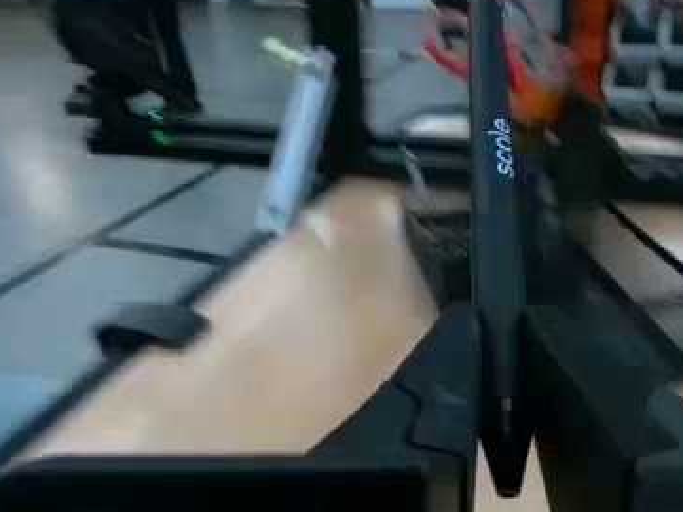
> What's the range from the camera to the point at (414, 251) in cm? Roughly is fine.
40cm
> Assess if the point at (361, 245) is at a larger distance from the camera than the point at (454, 344).
yes
> Between the point at (450, 336) and the point at (376, 382), which is further from where the shot was taken?
the point at (376, 382)
